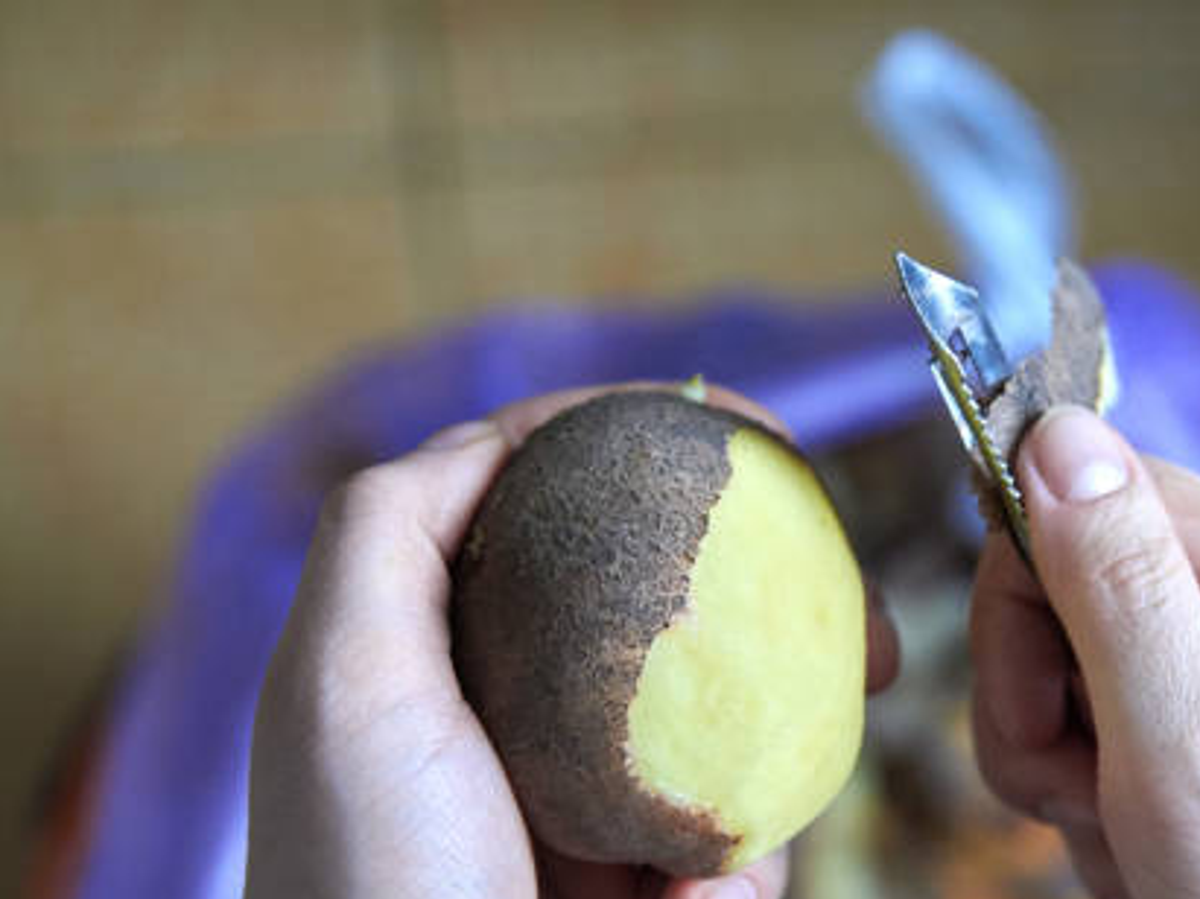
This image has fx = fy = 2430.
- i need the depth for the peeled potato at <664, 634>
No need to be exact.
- About 0.40 m
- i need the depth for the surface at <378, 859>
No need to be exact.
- About 0.40 m
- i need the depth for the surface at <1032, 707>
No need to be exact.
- About 0.46 m
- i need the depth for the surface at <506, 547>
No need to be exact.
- About 0.41 m
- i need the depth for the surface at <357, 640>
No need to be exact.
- About 0.40 m
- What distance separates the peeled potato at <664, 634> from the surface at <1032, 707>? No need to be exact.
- About 0.09 m
